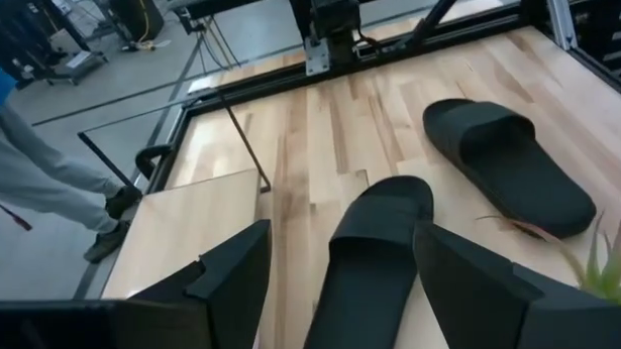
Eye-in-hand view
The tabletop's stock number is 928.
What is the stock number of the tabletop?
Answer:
928
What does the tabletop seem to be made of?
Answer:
It seems to be made of light-coloured wood.
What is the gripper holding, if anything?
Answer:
The gripper doesn't appear to be holding anything.
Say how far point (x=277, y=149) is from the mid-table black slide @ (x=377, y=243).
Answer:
29.2 cm
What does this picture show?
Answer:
A robot gripper's view of a wooden tabletop with a pair of black slide sandals on it, a light wooden box or board to the left, part of a green plant at the right, and a person's legs in the background.
